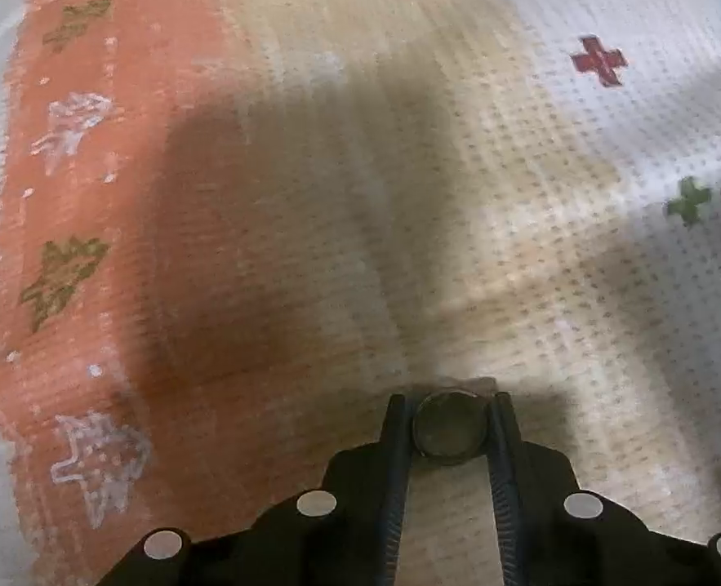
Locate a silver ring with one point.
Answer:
(450, 429)

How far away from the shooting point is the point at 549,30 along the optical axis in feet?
0.462

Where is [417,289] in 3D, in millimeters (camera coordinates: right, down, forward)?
(15, -1, 129)

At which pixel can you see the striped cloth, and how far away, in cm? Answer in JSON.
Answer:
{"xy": [357, 93], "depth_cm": 14.6}

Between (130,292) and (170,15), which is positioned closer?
(130,292)

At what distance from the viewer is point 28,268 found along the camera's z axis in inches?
6.01

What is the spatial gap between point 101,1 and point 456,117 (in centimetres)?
18.6

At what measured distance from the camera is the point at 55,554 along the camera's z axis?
12.4cm

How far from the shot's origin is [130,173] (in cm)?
15.6

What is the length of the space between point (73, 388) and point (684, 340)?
0.178 meters

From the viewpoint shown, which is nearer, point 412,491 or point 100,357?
point 412,491

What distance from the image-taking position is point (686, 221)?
0.387 ft

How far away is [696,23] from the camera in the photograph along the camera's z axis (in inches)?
5.27

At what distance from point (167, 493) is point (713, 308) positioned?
0.526ft

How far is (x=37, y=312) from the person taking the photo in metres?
0.146

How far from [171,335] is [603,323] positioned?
11.8 cm

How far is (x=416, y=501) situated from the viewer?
0.117 meters

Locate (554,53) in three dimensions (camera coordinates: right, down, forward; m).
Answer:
(0.059, -0.077, 0.138)

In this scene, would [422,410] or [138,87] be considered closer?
[422,410]
